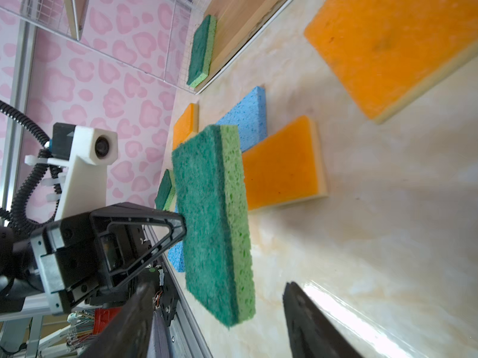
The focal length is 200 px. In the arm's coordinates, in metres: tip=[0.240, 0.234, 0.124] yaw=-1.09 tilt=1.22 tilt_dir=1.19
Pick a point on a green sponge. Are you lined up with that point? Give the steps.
Green sponge: at (208, 162)
Spot straight below the gripper: (350, 278)
Error right in the picture ≈ -0.016 m
Error up in the picture ≈ 0.071 m
Picture right, in the arm's axes = (cos(yaw), sin(yaw)) = (cos(-1.09), sin(-1.09)) = (0.462, -0.887)
Picture up, in the arm's axes = (-sin(yaw), cos(yaw)) = (0.887, 0.462)
Move = error right × picture right + error up × picture up = -0.016 × (0.462, -0.887) + 0.071 × (0.887, 0.462) = (0.056, 0.047) m
Goal = tip + move = (0.240, 0.234) + (0.056, 0.047) = (0.296, 0.281) m
Length of the move = √(0.056² + 0.047²) = 0.073 m
Lined up (within 0.02 m)? 0.073 ≥ 0.02, so no
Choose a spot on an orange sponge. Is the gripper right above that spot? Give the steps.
Orange sponge: at (283, 168)
Spot straight below the gripper: (350, 278)
Error right in the picture ≈ -0.032 m
Error up in the picture ≈ 0.090 m
Picture right, in the arm's axes = (cos(yaw), sin(yaw)) = (cos(-1.09), sin(-1.09)) = (0.462, -0.887)
Picture up, in the arm's axes = (-sin(yaw), cos(yaw)) = (0.887, 0.462)
Move = error right × picture right + error up × picture up = -0.032 × (0.462, -0.887) + 0.090 × (0.887, 0.462) = (0.065, 0.070) m
Goal = tip + move = (0.240, 0.234) + (0.065, 0.070) = (0.305, 0.304) m
Length of the move = √(0.065² + 0.070²) = 0.096 m
Lined up (within 0.02 m)? 0.096 ≥ 0.02, so no
